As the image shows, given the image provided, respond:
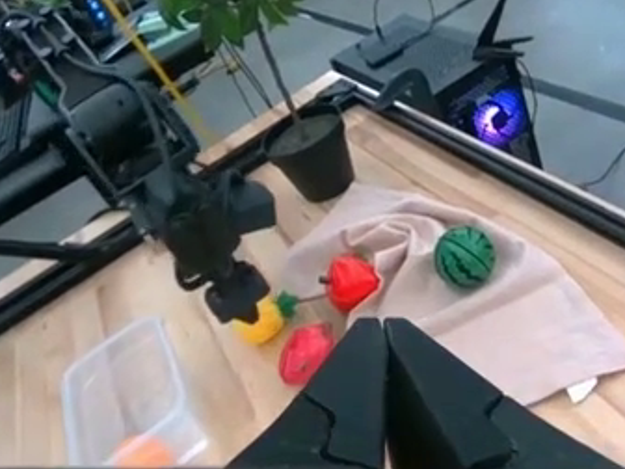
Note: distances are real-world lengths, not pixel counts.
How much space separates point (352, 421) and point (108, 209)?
3.616 feet

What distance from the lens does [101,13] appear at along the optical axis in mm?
1270

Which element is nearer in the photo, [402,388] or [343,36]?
[402,388]

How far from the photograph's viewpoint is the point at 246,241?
0.857 meters

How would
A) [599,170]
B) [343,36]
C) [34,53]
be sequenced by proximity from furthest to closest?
[343,36]
[599,170]
[34,53]

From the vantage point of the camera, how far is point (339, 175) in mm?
835

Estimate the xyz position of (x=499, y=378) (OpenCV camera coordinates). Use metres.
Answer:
(0.165, 0.127, 0.526)

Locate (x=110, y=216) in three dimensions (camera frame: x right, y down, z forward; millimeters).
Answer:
(-360, -31, 1089)

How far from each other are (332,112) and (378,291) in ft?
1.040

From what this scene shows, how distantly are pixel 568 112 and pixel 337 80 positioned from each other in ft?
4.690

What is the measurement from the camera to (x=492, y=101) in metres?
1.370

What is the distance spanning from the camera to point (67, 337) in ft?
2.833

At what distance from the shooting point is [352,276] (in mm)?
641

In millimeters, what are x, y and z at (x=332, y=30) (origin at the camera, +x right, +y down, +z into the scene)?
(126, -1282, 3798)

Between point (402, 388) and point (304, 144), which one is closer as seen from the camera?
point (402, 388)

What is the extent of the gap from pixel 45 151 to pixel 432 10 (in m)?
2.689

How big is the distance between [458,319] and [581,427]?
0.151 metres

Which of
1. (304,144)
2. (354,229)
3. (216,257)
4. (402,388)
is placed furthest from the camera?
(304,144)

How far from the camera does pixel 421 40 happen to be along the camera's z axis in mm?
1522

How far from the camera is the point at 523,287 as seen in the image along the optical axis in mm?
578

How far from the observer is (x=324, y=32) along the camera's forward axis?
3858 millimetres

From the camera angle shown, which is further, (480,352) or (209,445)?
(209,445)

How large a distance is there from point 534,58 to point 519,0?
65.4cm
